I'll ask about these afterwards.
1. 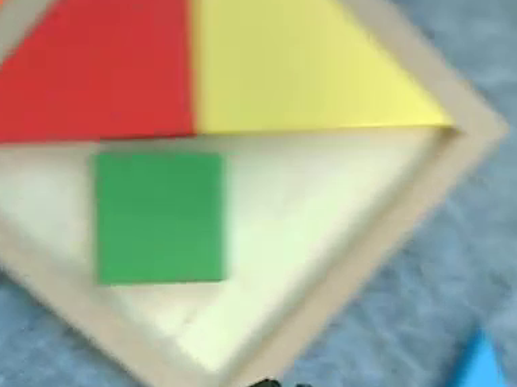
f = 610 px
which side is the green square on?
Left
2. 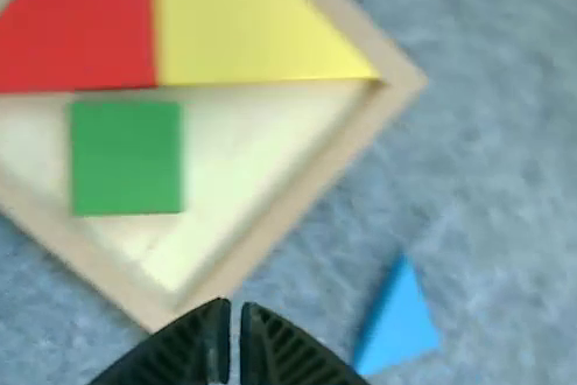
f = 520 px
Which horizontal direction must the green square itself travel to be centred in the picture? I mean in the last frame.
Right
